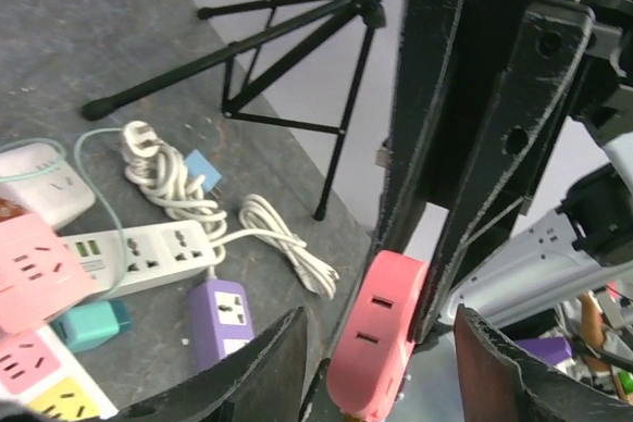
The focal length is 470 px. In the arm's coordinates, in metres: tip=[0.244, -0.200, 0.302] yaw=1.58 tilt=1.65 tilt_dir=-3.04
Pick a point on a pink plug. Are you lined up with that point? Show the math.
Pink plug: pixel (3, 277)
Going straight down, the gripper lands at: (380, 313)
Error right in the picture ≈ -0.074 m
Error up in the picture ≈ 0.082 m
Picture right, in the arm's axes = (cos(yaw), sin(yaw)) = (cos(1.58), sin(1.58)) = (-0.009, 1.000)
Picture up, in the arm's axes = (-sin(yaw), cos(yaw)) = (-1.000, -0.009)
Move = error right * picture right + error up * picture up = -0.074 * (-0.009, 1.000) + 0.082 * (-1.000, -0.009) = (-0.081, -0.075) m
New position = tip + move = (0.244, -0.200) + (-0.081, -0.075) = (0.163, -0.275) m
Distance to move = sqrt((-0.081)^2 + (-0.075)^2) = 0.110 m
Lined up (within 0.02 m)? 0.110 >= 0.02, so no
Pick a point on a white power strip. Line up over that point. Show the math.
White power strip: pixel (170, 250)
Going straight down, the gripper lands at: (380, 313)
Error right in the picture ≈ 0.017 m, ignoring height (the point only appears left of the landing spot because of the viewpoint)
Error up in the picture ≈ 0.219 m
Picture right, in the arm's axes = (cos(yaw), sin(yaw)) = (cos(1.58), sin(1.58)) = (-0.009, 1.000)
Picture up, in the arm's axes = (-sin(yaw), cos(yaw)) = (-1.000, -0.009)
Move = error right * picture right + error up * picture up = 0.017 * (-0.009, 1.000) + 0.219 * (-1.000, -0.009) = (-0.219, 0.015) m
New position = tip + move = (0.244, -0.200) + (-0.219, 0.015) = (0.025, -0.185) m
Distance to move = sqrt((-0.219)^2 + 0.015^2) = 0.220 m
Already lined up (within 0.02 m)? 0.220 >= 0.02, so no
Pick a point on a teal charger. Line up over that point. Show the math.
Teal charger: pixel (92, 323)
Going straight down, the gripper lands at: (380, 313)
Error right in the picture ≈ -0.011 m
Error up in the picture ≈ 0.115 m, ignoring height (the point only appears below the landing spot because of the viewpoint)
Picture right, in the arm's axes = (cos(yaw), sin(yaw)) = (cos(1.58), sin(1.58)) = (-0.009, 1.000)
Picture up, in the arm's axes = (-sin(yaw), cos(yaw)) = (-1.000, -0.009)
Move = error right * picture right + error up * picture up = -0.011 * (-0.009, 1.000) + 0.115 * (-1.000, -0.009) = (-0.115, -0.012) m
New position = tip + move = (0.244, -0.200) + (-0.115, -0.012) = (0.129, -0.212) m
Distance to move = sqrt((-0.115)^2 + (-0.012)^2) = 0.116 m
Already lined up (within 0.02 m)? 0.116 >= 0.02, so no
